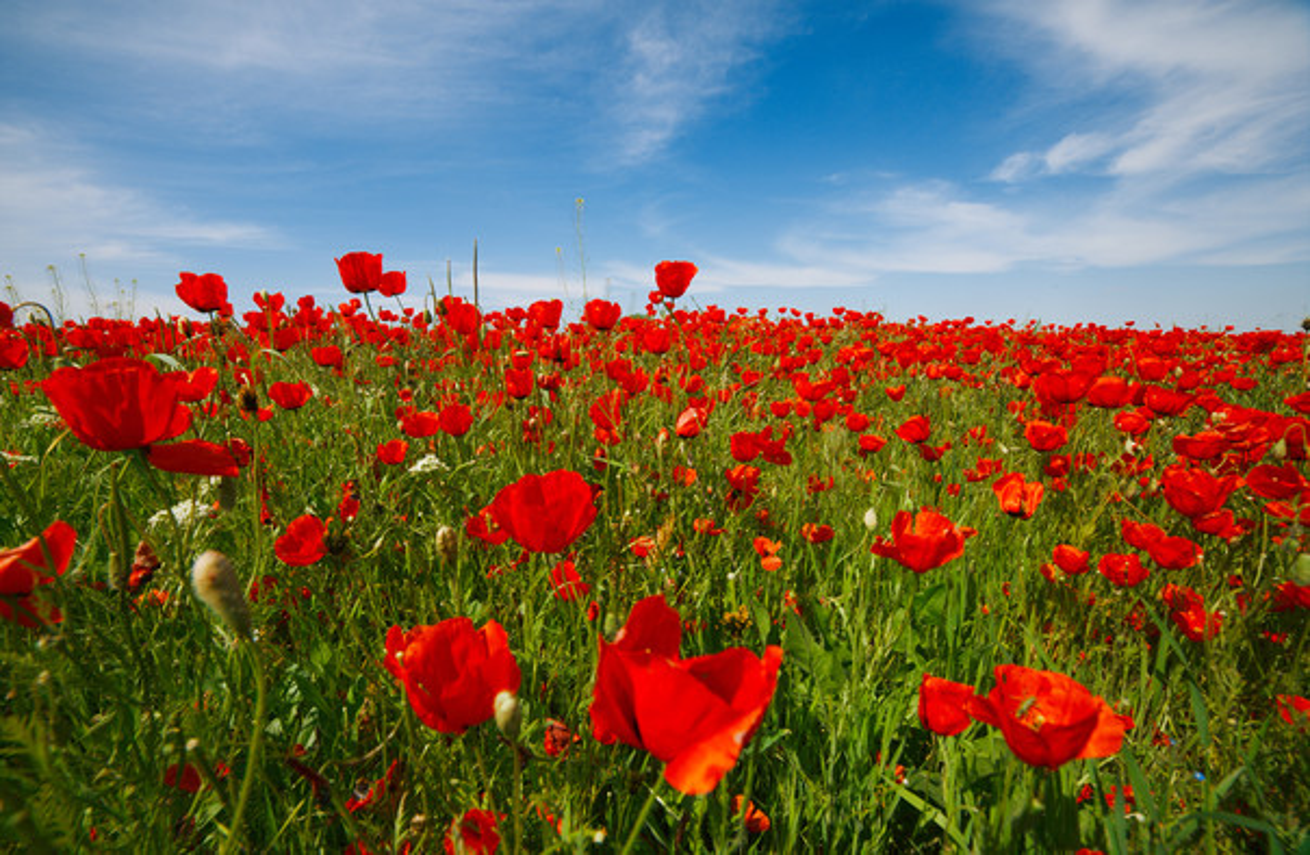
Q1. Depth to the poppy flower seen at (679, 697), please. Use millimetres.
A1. 248 millimeters

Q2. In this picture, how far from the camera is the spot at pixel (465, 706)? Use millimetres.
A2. 308 millimeters

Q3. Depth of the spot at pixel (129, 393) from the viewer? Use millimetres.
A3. 347 millimeters

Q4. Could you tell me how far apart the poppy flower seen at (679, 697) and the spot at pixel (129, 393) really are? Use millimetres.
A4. 297 millimeters

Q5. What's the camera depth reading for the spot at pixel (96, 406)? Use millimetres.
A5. 341 millimeters

